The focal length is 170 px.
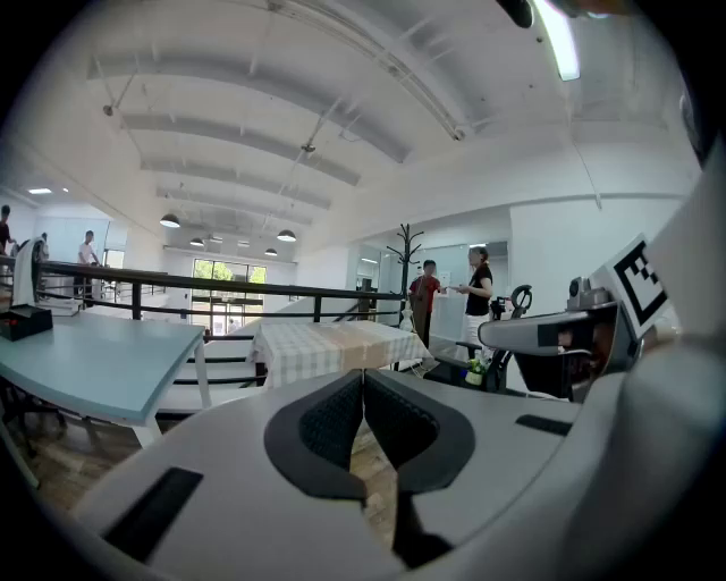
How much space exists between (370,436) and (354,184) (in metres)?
4.66

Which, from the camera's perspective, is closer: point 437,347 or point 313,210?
point 437,347

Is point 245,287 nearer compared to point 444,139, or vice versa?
point 245,287

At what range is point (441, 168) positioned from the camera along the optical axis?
2221 millimetres

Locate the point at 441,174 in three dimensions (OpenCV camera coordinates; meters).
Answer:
(1.230, -1.759, 2.219)

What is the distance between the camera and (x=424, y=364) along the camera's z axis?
2415 mm

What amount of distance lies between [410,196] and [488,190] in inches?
52.66

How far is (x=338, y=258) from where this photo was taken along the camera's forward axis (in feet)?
15.29

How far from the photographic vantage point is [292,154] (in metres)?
2.83

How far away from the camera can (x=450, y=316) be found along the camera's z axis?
3910 mm

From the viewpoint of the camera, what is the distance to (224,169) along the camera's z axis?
9.702 ft

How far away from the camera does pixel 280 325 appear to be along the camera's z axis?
1116 millimetres

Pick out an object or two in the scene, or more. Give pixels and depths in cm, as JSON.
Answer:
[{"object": "draped tablecloth", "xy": [323, 348], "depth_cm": 77.1}]

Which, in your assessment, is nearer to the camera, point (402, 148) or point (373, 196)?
point (402, 148)

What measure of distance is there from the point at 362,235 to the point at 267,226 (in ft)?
14.07

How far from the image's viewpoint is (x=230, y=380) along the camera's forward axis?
3.267ft

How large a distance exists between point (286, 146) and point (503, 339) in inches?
166.31

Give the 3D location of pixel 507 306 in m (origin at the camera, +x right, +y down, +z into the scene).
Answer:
(2.545, 0.336, 2.459)
